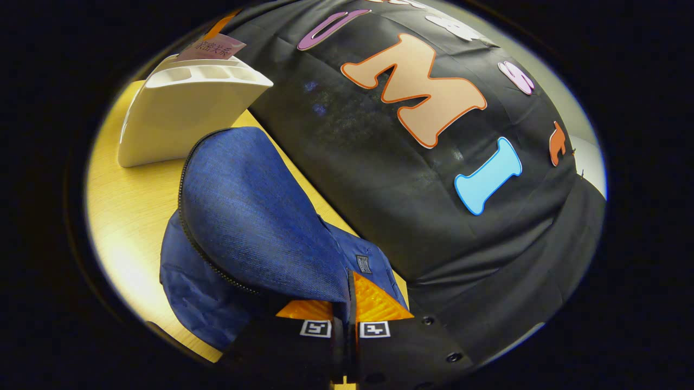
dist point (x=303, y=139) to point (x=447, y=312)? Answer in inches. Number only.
37.7
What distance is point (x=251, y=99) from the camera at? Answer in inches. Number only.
7.6
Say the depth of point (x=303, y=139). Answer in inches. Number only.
18.6
